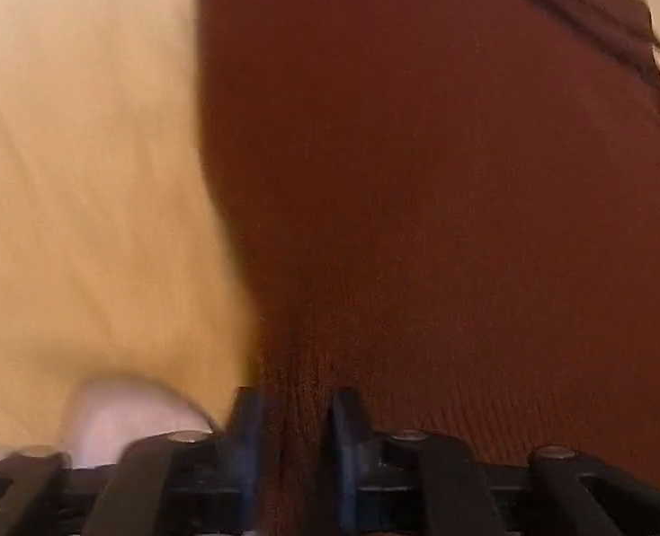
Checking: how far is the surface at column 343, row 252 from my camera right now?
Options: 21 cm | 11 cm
21 cm
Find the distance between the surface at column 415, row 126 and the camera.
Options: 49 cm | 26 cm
26 cm
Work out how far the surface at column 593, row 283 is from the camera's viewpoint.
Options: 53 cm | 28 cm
28 cm
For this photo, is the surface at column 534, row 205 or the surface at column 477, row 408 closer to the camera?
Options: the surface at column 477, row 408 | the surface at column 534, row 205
the surface at column 477, row 408
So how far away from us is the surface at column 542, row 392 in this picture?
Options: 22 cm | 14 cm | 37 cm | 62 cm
22 cm
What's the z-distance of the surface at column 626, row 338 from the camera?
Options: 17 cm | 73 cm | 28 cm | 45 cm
28 cm
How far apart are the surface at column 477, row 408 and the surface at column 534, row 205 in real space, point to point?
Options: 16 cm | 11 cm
11 cm
